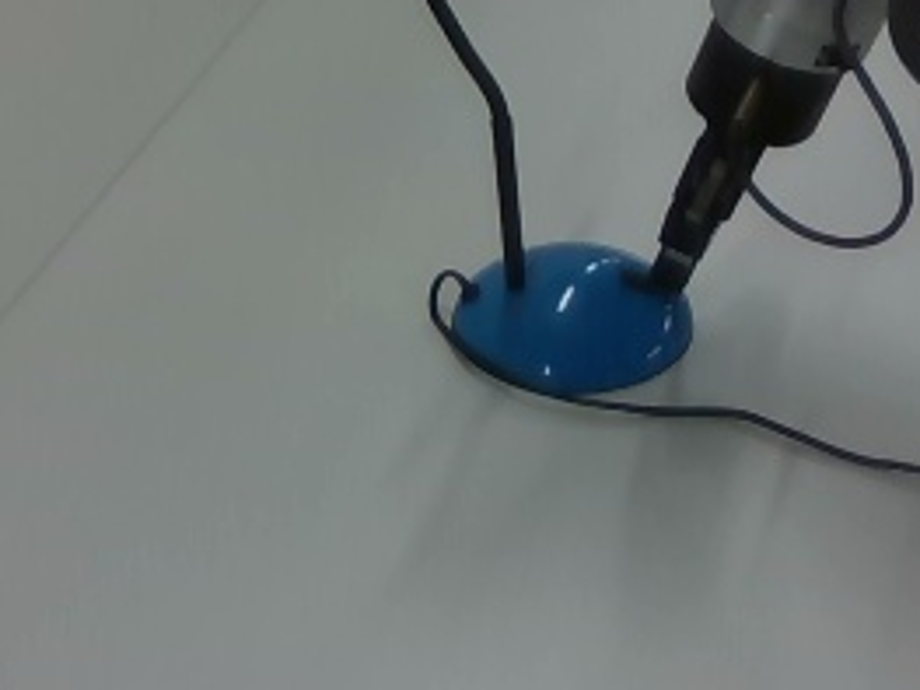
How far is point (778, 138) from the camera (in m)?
1.115
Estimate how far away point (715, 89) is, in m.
1.112
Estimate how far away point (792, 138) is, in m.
1.118
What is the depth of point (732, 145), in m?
1.121
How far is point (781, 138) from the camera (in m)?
1.116
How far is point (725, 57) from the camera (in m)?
1.100
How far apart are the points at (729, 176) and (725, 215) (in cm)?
4.7
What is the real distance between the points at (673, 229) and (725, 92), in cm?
8.3
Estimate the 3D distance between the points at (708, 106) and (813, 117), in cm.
5.4
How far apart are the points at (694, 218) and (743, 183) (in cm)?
4.5
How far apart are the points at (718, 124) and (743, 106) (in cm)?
1.8
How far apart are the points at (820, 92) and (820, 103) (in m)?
0.008
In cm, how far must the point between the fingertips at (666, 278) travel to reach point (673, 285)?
1.7
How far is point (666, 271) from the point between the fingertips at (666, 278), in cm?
1.8
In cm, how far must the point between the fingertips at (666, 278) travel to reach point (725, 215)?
7.2
